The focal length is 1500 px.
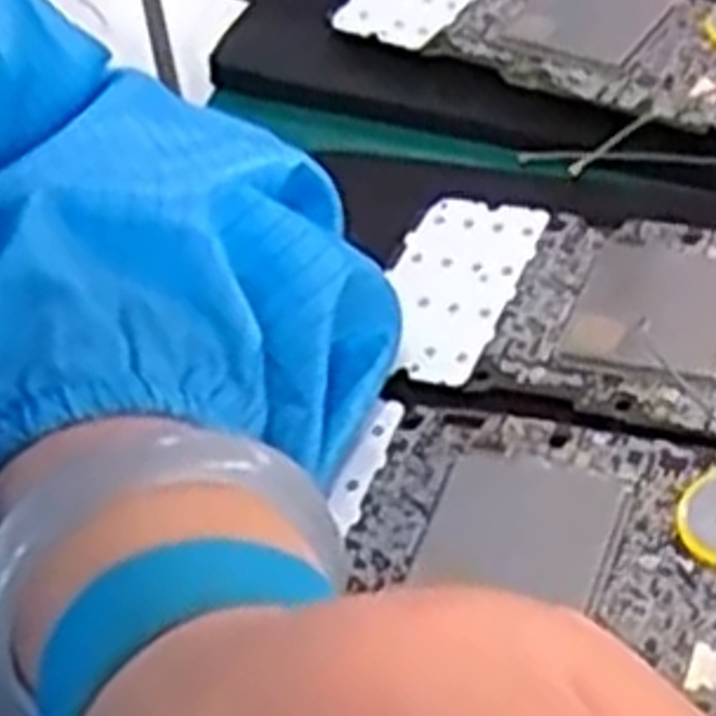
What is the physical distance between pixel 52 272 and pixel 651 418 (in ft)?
0.44

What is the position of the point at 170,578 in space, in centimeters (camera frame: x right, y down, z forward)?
(-2.9, 3.4, 23.8)

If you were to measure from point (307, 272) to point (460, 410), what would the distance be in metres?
0.06

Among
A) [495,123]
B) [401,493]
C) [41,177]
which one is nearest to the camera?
[41,177]

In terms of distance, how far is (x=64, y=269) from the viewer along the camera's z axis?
0.939 feet

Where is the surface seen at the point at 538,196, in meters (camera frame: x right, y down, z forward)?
(0.048, -0.043, 0.398)

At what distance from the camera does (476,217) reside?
0.40 meters

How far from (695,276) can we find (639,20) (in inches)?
4.18

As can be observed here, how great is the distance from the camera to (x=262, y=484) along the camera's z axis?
0.883ft

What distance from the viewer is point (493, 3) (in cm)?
45.3

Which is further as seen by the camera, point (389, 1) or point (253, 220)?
point (389, 1)

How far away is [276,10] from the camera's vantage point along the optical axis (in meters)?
0.48

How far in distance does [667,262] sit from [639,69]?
7.4 centimetres

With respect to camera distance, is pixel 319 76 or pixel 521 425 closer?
pixel 521 425

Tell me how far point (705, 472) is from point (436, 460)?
60mm

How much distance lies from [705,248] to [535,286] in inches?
1.72

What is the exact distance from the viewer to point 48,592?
10.40 inches

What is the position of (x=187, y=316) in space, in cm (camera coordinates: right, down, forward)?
(-3.4, -0.8, 30.2)

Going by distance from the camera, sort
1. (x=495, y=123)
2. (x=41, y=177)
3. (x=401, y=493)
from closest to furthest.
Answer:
1. (x=41, y=177)
2. (x=401, y=493)
3. (x=495, y=123)

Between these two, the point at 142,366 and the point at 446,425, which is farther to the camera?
the point at 446,425

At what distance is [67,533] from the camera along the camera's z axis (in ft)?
0.86

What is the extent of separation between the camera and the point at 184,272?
0.30m

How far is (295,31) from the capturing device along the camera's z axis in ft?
1.53
